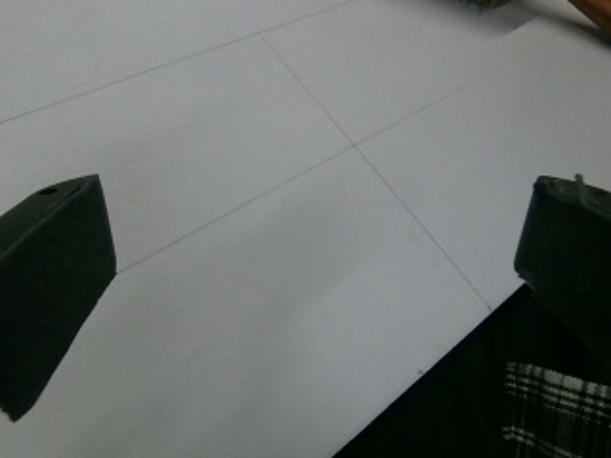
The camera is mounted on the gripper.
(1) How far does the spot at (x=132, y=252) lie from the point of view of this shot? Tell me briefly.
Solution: The camera is 174 mm from the spot at (x=132, y=252).
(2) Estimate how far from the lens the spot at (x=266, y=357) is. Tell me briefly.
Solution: Depth: 168 mm.
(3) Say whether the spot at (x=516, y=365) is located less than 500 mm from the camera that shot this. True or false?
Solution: True
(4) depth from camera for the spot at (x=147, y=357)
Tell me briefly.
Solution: About 158 mm.
